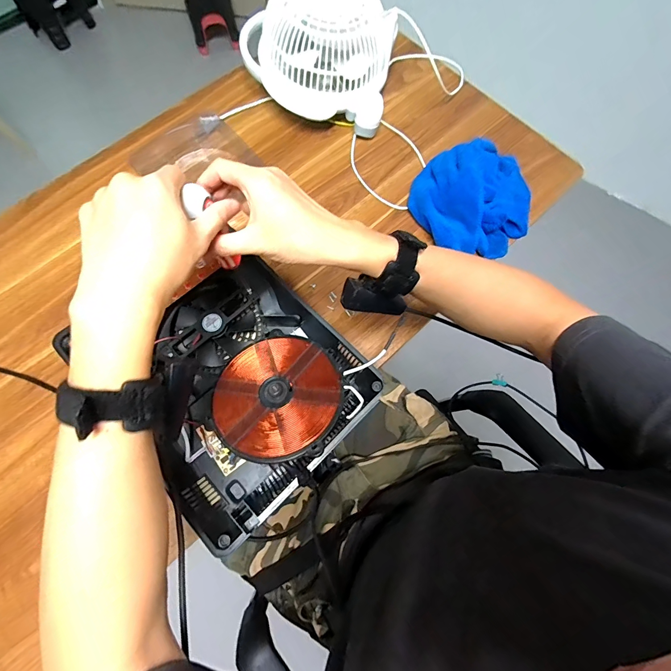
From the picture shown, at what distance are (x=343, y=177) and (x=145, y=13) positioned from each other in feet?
7.489

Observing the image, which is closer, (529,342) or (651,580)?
(651,580)

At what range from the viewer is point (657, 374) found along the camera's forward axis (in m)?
0.274

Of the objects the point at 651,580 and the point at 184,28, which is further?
the point at 184,28

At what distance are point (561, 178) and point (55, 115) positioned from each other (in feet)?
8.108

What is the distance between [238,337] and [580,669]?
43.7 cm

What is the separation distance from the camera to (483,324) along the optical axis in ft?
1.190

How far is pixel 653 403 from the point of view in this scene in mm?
261

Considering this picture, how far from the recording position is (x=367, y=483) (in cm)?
60.2

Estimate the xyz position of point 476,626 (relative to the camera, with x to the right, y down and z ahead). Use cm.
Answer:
(9.3, 19.2, 22.9)

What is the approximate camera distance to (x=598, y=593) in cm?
20.6

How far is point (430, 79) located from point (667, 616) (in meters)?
0.800

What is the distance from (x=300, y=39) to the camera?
21.21 inches

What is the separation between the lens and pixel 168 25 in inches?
77.37

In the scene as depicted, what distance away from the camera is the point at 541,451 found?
54.2 centimetres

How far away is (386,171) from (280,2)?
0.293m

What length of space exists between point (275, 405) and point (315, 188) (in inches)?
15.16

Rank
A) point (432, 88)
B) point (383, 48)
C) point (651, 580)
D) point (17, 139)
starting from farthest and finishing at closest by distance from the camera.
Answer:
1. point (17, 139)
2. point (432, 88)
3. point (383, 48)
4. point (651, 580)

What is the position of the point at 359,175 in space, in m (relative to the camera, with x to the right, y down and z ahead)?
(0.041, -0.277, 0.599)

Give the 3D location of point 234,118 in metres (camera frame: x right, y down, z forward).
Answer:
(-0.172, -0.372, 0.594)

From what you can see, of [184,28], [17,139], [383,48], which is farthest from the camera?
[184,28]

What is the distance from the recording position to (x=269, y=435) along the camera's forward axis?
1.267ft

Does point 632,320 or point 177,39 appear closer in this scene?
point 632,320
